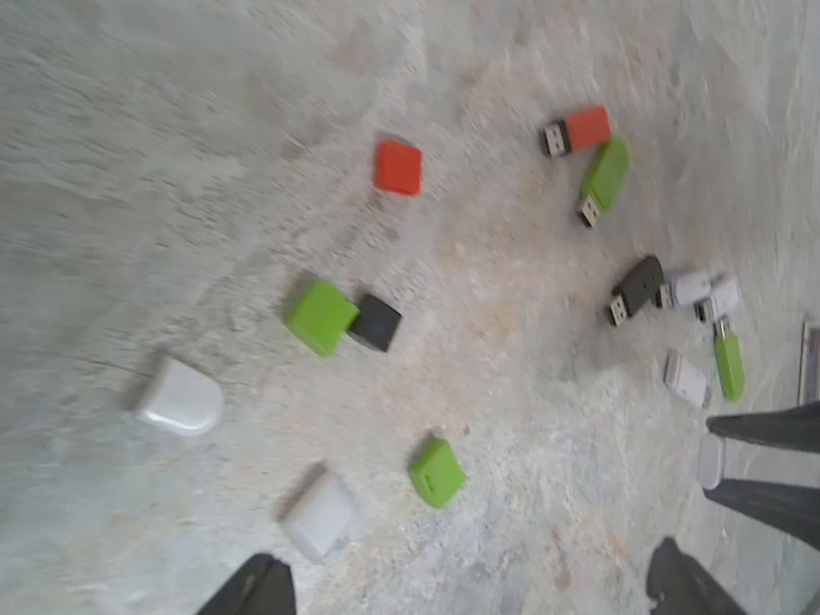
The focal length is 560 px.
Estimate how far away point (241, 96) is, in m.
0.172
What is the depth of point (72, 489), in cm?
13.8
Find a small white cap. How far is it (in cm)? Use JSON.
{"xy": [181, 405], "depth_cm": 15.2}
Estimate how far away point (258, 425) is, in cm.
17.0
